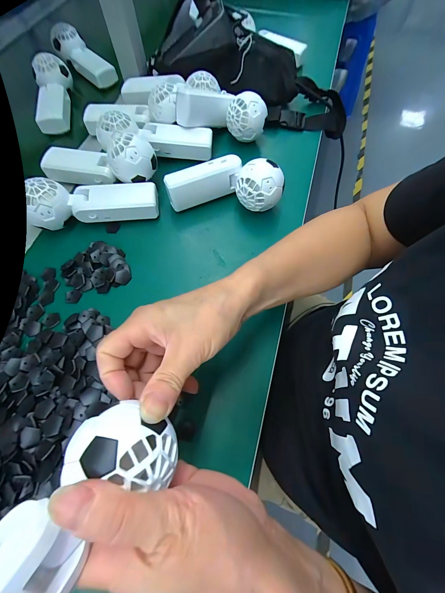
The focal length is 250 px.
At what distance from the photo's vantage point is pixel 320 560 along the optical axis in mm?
154

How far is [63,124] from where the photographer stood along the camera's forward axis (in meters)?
0.427

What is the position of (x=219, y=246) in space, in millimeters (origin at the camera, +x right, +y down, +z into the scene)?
(-4, -67, 331)

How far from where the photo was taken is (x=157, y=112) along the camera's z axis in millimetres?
381

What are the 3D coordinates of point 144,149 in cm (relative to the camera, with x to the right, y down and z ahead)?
(-10.3, -19.3, 32.5)

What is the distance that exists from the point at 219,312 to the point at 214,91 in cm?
41.3

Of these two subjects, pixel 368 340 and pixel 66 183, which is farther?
pixel 66 183

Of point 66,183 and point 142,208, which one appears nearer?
point 142,208

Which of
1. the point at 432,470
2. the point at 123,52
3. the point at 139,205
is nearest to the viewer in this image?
the point at 432,470

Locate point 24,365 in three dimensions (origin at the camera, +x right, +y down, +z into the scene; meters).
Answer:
(-0.209, 0.073, 0.260)

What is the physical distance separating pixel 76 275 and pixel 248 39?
0.478m

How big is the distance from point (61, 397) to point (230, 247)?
0.254m

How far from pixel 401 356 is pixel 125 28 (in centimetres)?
60.6

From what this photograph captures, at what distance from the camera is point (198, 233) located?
0.343m

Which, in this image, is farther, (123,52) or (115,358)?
(123,52)

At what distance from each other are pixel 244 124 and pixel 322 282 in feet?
0.931

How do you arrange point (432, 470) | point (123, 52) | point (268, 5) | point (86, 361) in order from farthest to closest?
point (268, 5), point (123, 52), point (86, 361), point (432, 470)

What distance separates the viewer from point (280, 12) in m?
0.623

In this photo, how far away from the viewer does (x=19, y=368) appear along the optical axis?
0.849 feet

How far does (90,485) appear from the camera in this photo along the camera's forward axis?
0.377 feet

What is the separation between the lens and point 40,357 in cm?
26.4

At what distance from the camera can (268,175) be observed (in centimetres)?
30.3

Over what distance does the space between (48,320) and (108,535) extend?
0.823 feet
